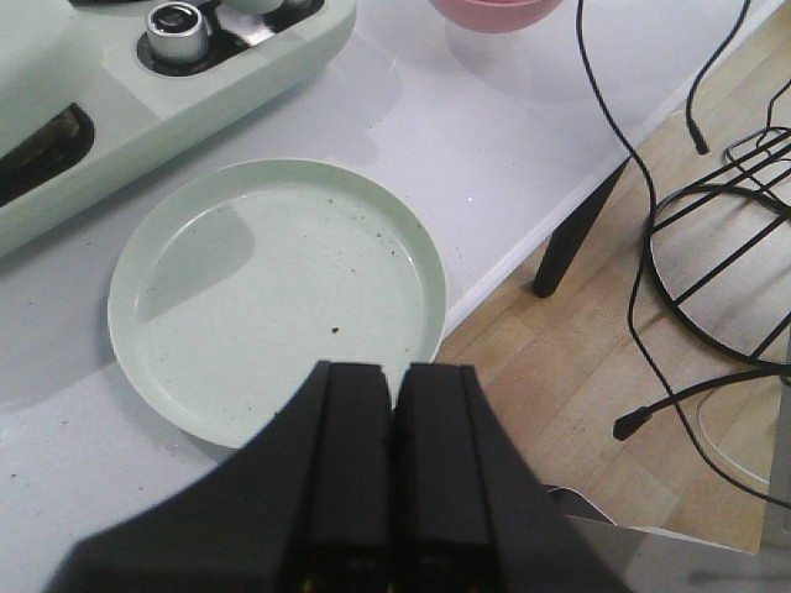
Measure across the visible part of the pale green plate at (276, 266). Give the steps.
True size ~ 18.2 cm
Edges: (114, 347), (431, 239)
Apparent size = sqrt((431 - 114)**2 + (347 - 239)**2) = 335 px
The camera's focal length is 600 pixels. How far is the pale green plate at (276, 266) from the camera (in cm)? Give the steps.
Distance from the camera = focal length * true size / apparent size = 600 * 18.2 / 335 = 32.6 cm
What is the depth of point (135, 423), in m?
0.309
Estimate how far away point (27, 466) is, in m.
0.293
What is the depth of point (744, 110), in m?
1.653
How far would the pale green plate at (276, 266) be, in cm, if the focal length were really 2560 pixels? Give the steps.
Distance from the camera = focal length * true size / apparent size = 2560 * 18.2 / 335 = 139.1 cm
